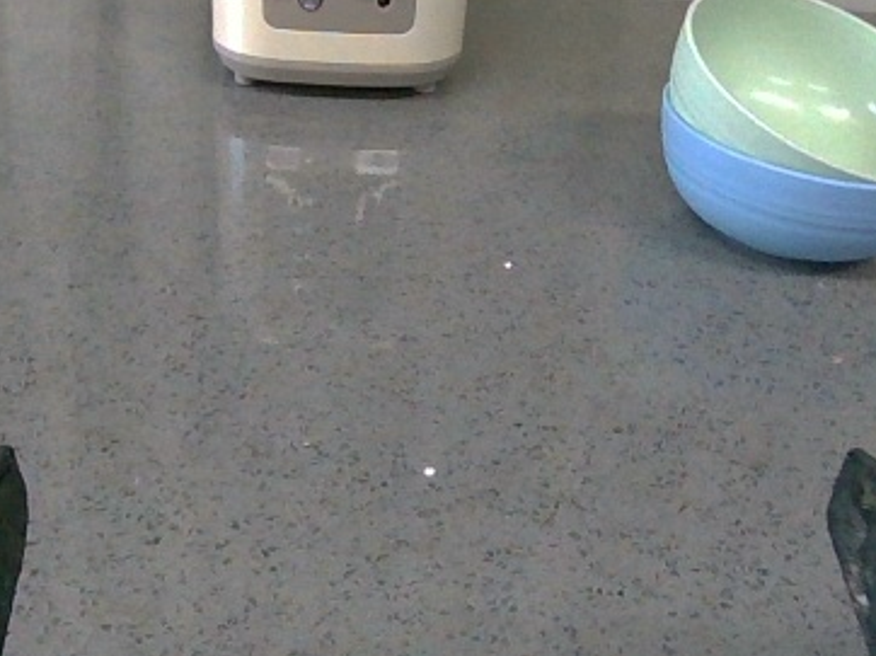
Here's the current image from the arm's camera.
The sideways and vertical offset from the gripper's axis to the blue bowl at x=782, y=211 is 17.6 centimeters to the right and 10.2 centimeters down.
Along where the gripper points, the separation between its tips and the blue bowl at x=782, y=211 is 27.5 centimeters.
